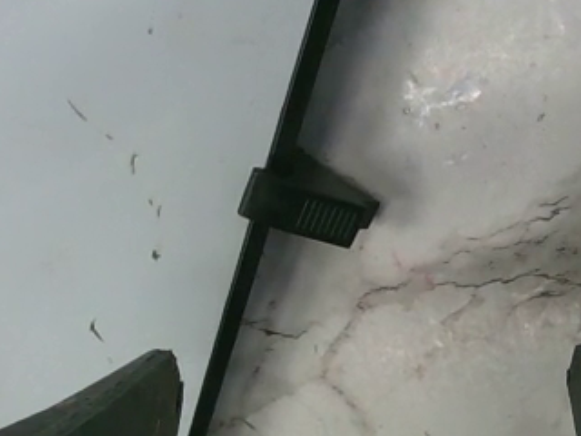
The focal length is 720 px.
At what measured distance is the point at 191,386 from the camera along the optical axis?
0.25m

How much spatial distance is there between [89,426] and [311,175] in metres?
0.11

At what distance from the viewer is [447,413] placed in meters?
0.21

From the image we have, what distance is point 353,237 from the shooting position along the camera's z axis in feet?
0.65

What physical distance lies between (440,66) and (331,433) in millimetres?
124

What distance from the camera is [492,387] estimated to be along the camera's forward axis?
198 mm

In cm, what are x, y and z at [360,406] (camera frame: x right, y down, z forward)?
(2.2, 6.0, 22.5)

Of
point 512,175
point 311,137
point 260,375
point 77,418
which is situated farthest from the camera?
point 260,375

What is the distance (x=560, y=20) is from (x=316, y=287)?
0.11 m

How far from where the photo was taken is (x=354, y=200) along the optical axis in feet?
0.65

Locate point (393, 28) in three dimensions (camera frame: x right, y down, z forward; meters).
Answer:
(0.028, -0.051, 0.193)

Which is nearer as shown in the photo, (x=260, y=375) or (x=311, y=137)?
(x=311, y=137)

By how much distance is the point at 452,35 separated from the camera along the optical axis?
0.603 ft

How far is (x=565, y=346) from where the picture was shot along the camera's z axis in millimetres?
184

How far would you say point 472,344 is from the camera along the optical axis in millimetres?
199

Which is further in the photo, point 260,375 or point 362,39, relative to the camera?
point 260,375

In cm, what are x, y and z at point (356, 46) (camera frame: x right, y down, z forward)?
(1.9, -4.7, 19.9)

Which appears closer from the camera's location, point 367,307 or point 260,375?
point 367,307

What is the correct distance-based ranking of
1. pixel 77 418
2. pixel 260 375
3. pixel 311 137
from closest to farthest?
1. pixel 77 418
2. pixel 311 137
3. pixel 260 375

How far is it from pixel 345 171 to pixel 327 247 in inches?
0.98

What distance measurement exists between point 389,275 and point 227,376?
0.256 feet

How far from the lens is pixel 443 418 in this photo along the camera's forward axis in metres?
0.21

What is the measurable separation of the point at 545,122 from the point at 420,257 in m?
0.05
